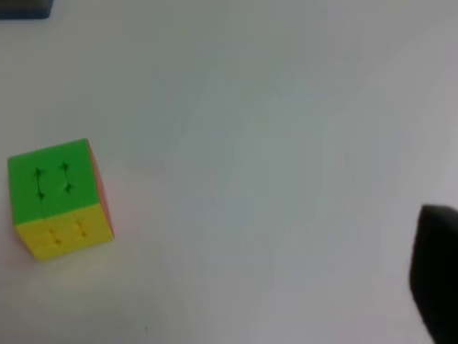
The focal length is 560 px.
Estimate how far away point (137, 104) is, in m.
0.471
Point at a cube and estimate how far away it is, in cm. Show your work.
Location: (59, 197)
Endpoints: (44, 149), (69, 251)
Size in the image = √((69 - 44)² + (251 - 149)²) = 105 px
Physical size ≈ 7.1 cm
Depth = focal length × physical size / size in the image = 560 × 7.1 / 105 = 37.9 cm
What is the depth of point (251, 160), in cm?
43.5
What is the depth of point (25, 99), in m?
0.477
